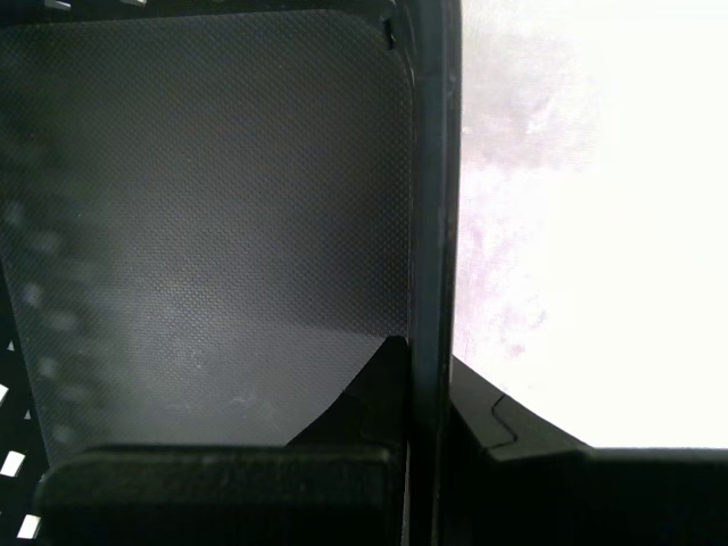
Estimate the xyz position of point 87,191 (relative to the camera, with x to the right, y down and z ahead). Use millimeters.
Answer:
(-104, -31, 160)

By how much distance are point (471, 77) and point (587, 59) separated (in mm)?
44

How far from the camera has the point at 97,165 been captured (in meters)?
0.157

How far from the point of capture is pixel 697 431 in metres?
0.183

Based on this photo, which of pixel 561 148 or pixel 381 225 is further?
pixel 561 148

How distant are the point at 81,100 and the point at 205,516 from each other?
0.547 feet

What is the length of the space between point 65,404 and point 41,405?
1.0 cm

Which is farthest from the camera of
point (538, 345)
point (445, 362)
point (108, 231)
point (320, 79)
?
point (538, 345)

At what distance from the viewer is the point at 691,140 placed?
16.7 centimetres

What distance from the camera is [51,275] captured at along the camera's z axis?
0.169 metres

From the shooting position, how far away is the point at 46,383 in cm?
17.8

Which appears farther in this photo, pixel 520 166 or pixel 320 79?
pixel 520 166

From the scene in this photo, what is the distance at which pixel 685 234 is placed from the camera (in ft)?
0.566

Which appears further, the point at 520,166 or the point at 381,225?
the point at 520,166

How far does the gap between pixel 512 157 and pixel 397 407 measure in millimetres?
139

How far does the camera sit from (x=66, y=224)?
0.164 meters

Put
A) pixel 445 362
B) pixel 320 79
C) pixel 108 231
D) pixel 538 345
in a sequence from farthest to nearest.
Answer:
pixel 538 345 → pixel 108 231 → pixel 320 79 → pixel 445 362

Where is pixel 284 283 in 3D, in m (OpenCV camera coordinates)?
(-0.030, 0.003, 0.154)

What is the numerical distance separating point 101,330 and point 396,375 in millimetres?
142

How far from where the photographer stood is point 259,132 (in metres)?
0.144

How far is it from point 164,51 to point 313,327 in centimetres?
10.4

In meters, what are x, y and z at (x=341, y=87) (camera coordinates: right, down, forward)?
(-0.009, -0.057, 0.134)

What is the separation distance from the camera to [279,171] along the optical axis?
0.477ft
